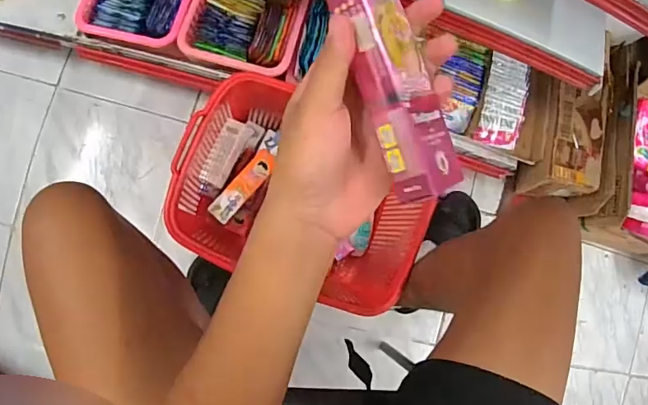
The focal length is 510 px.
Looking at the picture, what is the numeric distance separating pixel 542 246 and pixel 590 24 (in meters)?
0.442

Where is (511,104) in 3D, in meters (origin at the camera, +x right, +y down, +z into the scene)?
(0.368, -0.193, 0.932)

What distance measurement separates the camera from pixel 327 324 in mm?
959

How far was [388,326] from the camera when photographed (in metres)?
1.006

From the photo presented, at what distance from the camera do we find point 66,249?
0.403 m

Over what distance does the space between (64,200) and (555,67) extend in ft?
2.307

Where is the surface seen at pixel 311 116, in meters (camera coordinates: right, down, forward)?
(-0.007, -0.047, 0.277)

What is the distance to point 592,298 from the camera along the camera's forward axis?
112.2 centimetres

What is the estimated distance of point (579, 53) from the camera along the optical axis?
0.709 m

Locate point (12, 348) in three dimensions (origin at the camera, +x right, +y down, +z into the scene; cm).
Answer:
(-61.4, 28.5, 82.4)

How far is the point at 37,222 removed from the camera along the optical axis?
1.355 feet

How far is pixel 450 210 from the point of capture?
3.321ft

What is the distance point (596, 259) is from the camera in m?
1.129

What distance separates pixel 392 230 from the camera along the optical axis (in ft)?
3.177
